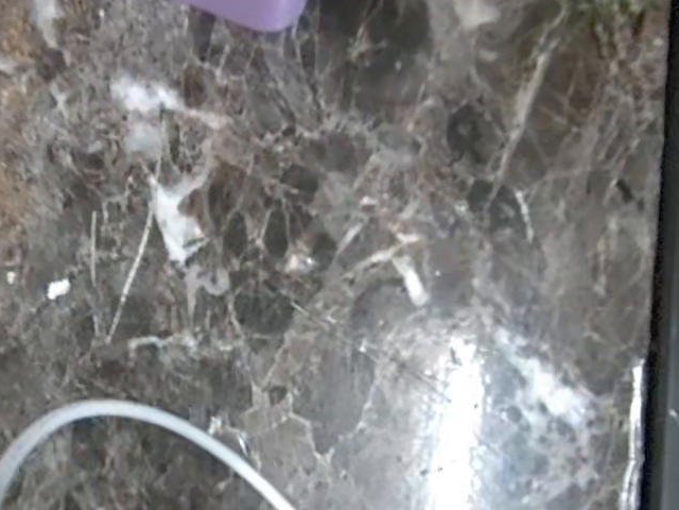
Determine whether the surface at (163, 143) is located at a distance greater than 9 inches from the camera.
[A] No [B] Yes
[A]

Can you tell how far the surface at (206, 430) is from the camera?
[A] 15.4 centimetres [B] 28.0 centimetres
[A]

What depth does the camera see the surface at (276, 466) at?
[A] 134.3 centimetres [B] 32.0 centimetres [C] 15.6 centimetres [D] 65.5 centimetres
[C]

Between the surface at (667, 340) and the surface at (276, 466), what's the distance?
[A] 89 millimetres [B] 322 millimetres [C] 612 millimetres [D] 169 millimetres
[A]

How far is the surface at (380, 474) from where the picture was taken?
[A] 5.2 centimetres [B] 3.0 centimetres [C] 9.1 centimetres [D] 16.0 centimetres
[D]

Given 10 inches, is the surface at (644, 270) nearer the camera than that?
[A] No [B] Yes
[B]

